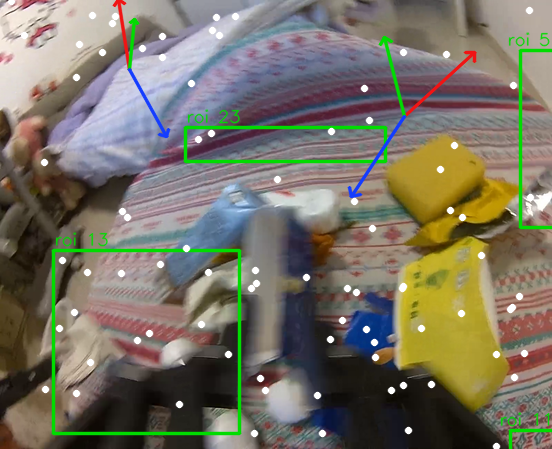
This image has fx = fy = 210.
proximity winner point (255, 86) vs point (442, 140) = Point (442, 140)
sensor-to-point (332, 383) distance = 6 centimetres
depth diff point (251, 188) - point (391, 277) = 12 centimetres
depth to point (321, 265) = 20 centimetres
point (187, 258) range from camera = 18 centimetres
